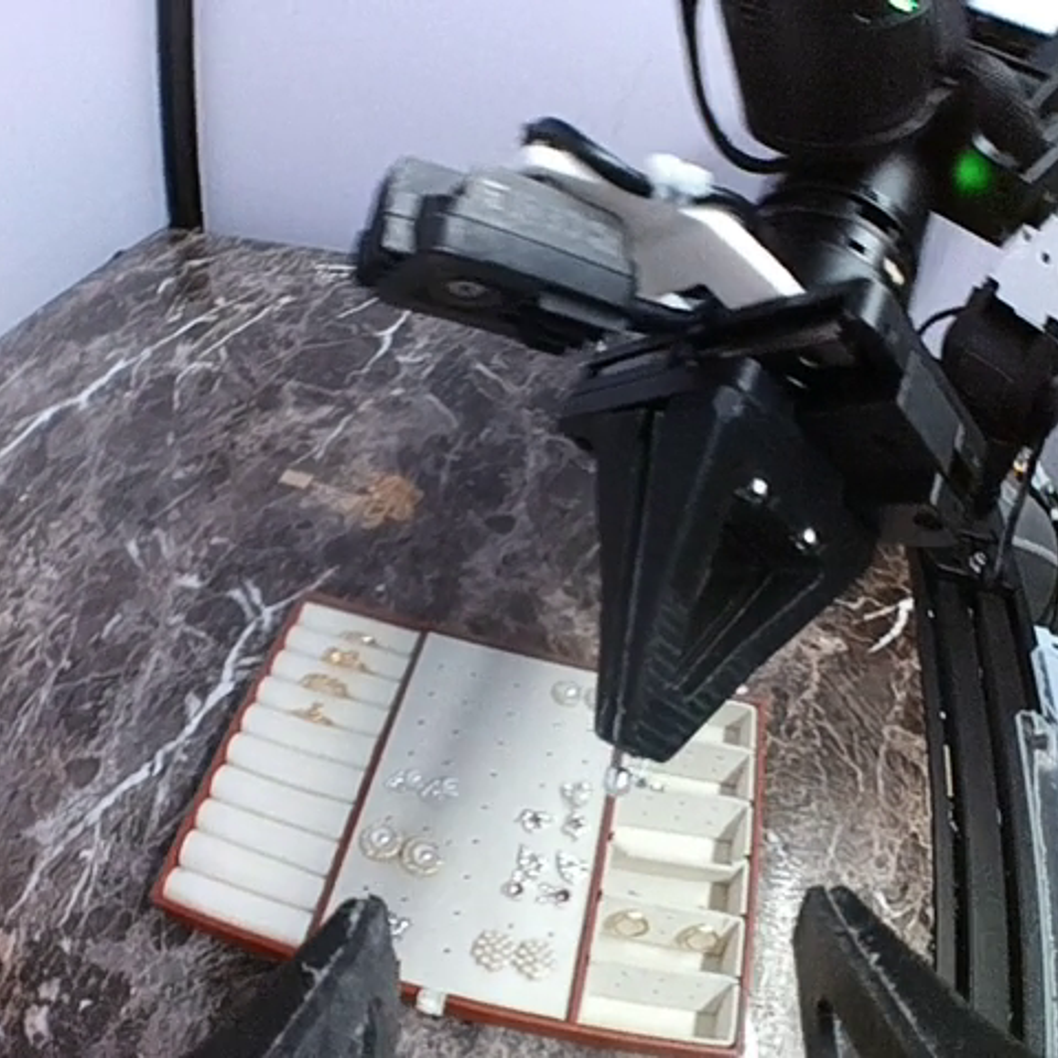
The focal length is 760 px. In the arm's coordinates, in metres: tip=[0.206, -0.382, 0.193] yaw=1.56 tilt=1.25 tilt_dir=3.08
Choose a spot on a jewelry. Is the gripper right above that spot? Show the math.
Jewelry: at (530, 862)
Going straight down, the gripper lands: below the picture
Gap right in the picture ≈ -0.001 m
Gap up in the picture ≈ 0.075 m
Picture right, in the arm's axes = (cos(yaw), sin(yaw)) = (cos(1.56), sin(1.56)) = (0.011, 1.000)
Picture up, in the arm's axes = (-sin(yaw), cos(yaw)) = (-1.000, 0.011)
Move = gap right × picture right + gap up × picture up = -0.001 × (0.011, 1.000) + 0.075 × (-1.000, 0.011) = (-0.075, 0.000) m
Goal = tip + move = (0.206, -0.382) + (-0.075, 0.000) = (0.131, -0.382) m
Length of the move = √((-0.075)² + 0.000²) = 0.075 m
Lined up (within 0.02 m)? 0.075 ≥ 0.02, so no
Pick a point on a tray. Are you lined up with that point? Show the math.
Tray: at (258, 827)
Going straight down, the gripper lands: below the picture
Gap right in the picture ≈ -0.101 m
Gap up in the picture ≈ 0.077 m
Picture right, in the arm's axes = (cos(yaw), sin(yaw)) = (cos(1.56), sin(1.56)) = (0.011, 1.000)
Picture up, in the arm's axes = (-sin(yaw), cos(yaw)) = (-1.000, 0.011)
Move = gap right × picture right + gap up × picture up = -0.101 × (0.011, 1.000) + 0.077 × (-1.000, 0.011) = (-0.078, -0.100) m
Goal = tip + move = (0.206, -0.382) + (-0.078, -0.100) = (0.128, -0.482) m
Length of the move = √((-0.078)² + (-0.100)²) = 0.127 m
Lined up (within 0.02 m)? 0.127 ≥ 0.02, so no
